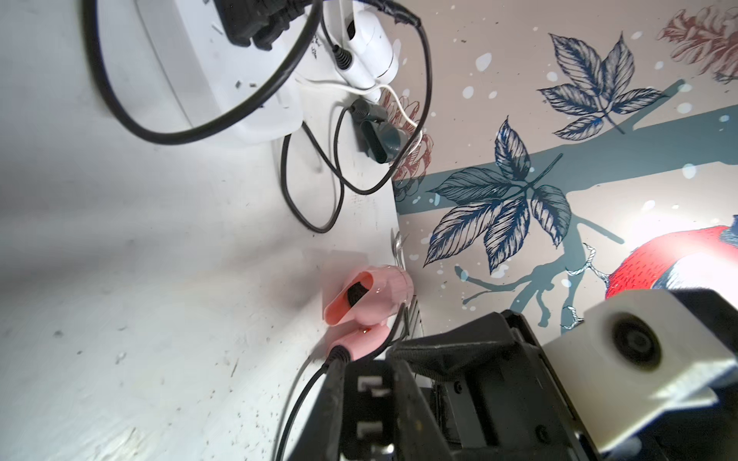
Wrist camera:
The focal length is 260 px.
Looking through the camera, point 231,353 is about 0.170 m away.
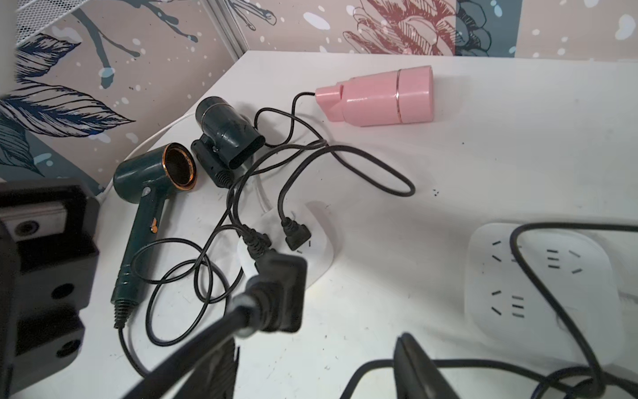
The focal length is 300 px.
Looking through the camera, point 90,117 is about 0.594 m away.
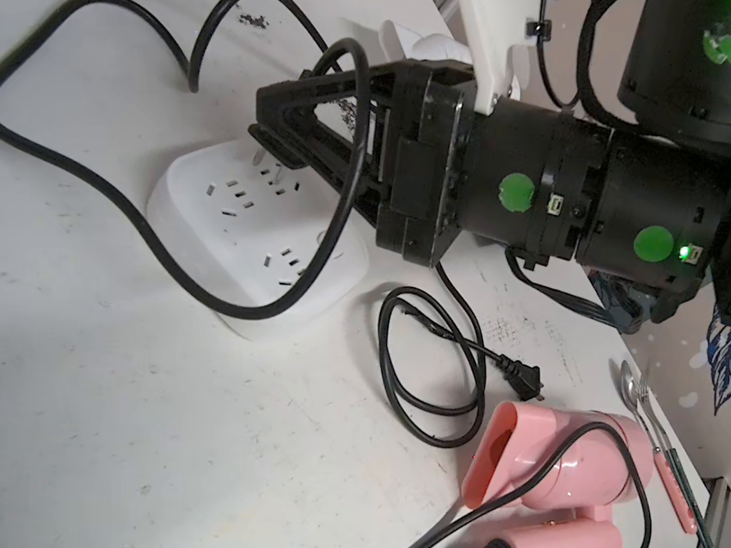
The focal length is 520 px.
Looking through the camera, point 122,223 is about 0.289 m away.
